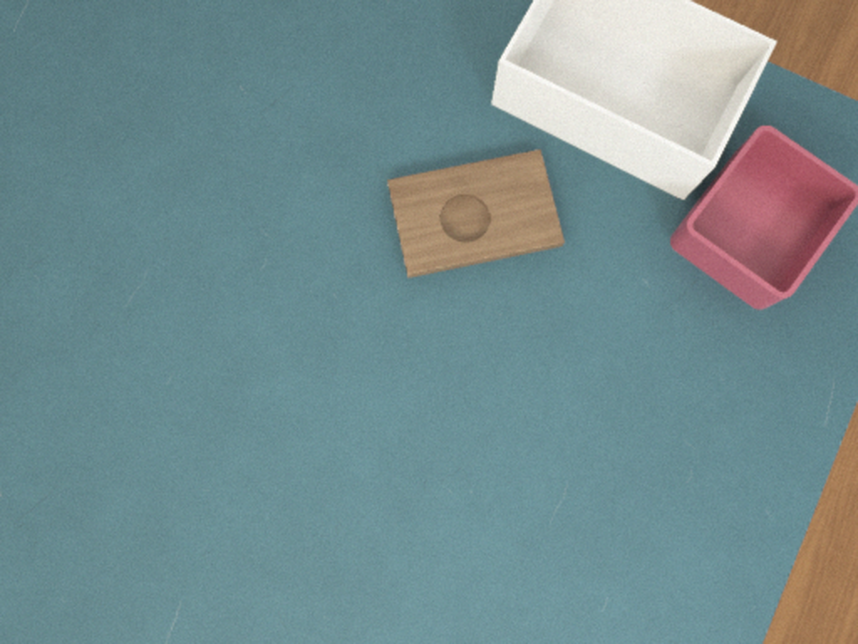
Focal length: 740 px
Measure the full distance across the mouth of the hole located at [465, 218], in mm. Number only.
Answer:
36
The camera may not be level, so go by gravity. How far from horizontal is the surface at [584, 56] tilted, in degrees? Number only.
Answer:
0
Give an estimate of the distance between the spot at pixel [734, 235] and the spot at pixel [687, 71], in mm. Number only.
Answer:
132
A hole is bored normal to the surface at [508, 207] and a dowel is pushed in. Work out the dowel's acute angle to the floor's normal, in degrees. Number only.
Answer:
0
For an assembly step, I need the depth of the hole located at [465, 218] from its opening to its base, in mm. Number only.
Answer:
7
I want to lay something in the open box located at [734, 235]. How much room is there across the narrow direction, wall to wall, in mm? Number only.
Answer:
76
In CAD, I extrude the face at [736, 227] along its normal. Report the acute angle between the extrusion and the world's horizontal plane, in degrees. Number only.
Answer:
90
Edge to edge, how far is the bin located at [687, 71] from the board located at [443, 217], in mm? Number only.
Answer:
19
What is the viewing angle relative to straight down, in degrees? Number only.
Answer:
11
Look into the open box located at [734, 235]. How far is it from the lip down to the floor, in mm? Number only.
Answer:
32
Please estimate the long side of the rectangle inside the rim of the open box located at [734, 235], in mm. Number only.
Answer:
92
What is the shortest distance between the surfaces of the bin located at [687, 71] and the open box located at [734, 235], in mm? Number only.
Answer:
9
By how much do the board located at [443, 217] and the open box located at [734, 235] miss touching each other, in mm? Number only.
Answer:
78
